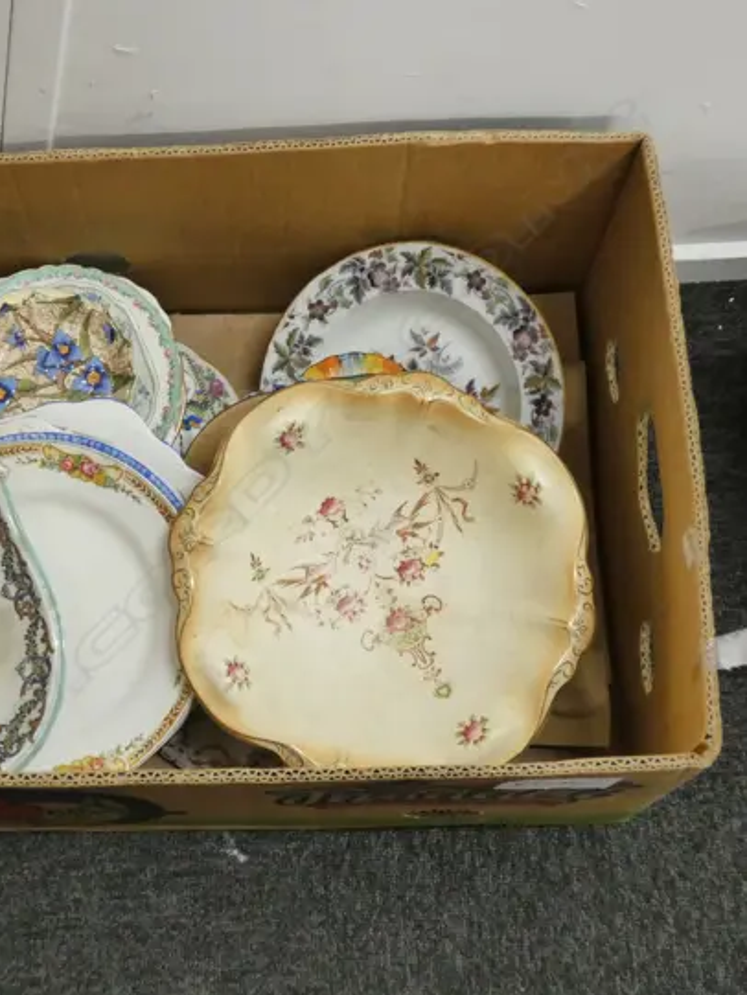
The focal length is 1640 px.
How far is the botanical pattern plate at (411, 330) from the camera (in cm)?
115.6
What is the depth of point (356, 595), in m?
1.05
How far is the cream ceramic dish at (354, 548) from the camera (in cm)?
106.8
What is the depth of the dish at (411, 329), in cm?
115.6
